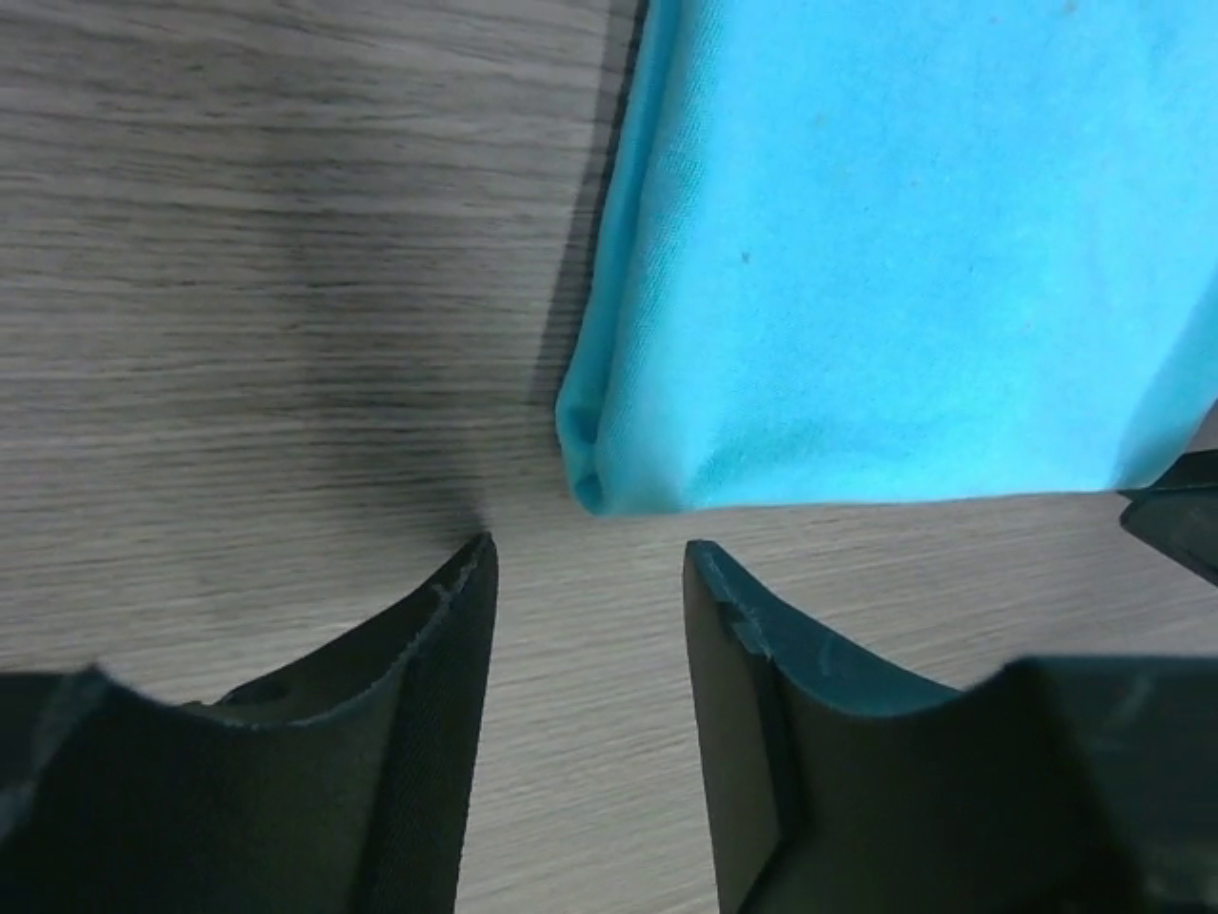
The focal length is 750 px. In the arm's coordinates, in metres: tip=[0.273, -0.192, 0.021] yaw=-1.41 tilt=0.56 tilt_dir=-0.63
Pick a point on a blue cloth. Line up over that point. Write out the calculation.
Blue cloth: pixel (906, 248)
Where the gripper would land: (573, 525)
Offset right in the image ≈ 0.067 m
Offset up in the image ≈ 0.054 m
Image right, in the arm's axes = (cos(yaw), sin(yaw)) = (cos(-1.41), sin(-1.41)) = (0.160, -0.987)
Image up, in the arm's axes = (-sin(yaw), cos(yaw)) = (0.987, 0.160)
Move = offset right · image right + offset up · image up = 0.067 · (0.160, -0.987) + 0.054 · (0.987, 0.160) = (0.064, -0.057) m
Target = tip + move = (0.273, -0.192) + (0.064, -0.057) = (0.337, -0.249) m
Length of the move = √(0.064² + (-0.057)²) = 0.086 m
Lined up before moving (within 0.02 m)? 0.086 ≥ 0.02, so no
